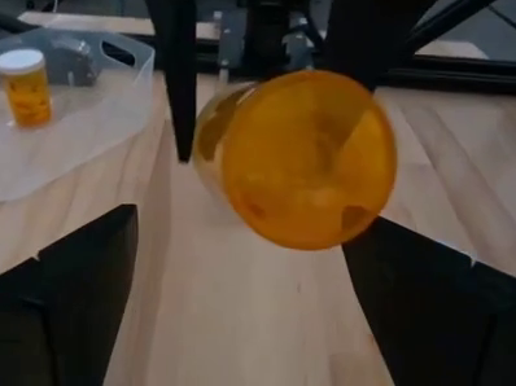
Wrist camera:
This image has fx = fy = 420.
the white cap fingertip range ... 37.6 cm
